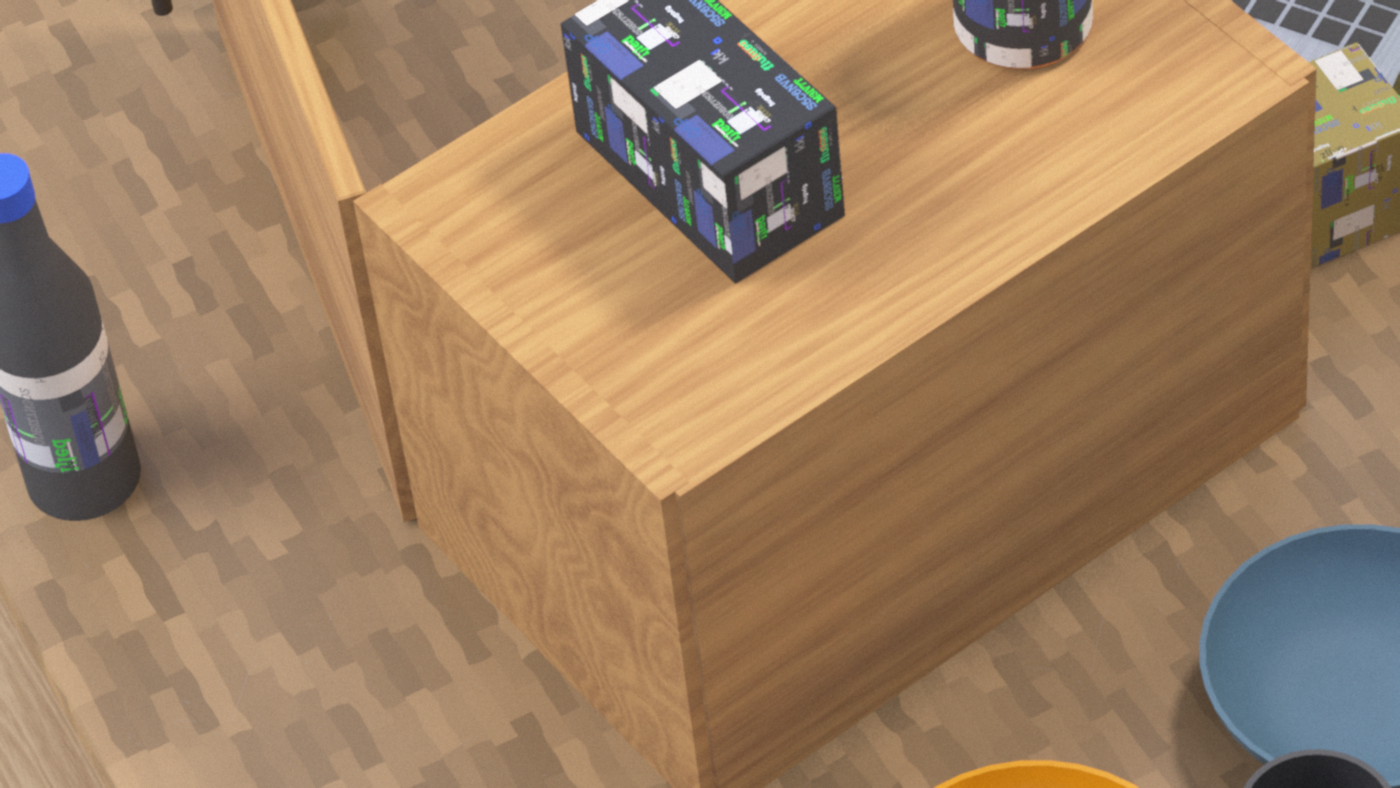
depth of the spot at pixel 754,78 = 7.1 ft
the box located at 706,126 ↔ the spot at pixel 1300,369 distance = 1.3 ft
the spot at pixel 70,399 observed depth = 7.8 ft
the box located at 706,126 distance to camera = 7.0 ft
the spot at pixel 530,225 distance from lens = 7.3 ft
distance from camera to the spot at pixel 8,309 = 7.6 ft
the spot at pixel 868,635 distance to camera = 7.5 ft
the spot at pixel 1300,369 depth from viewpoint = 7.9 ft
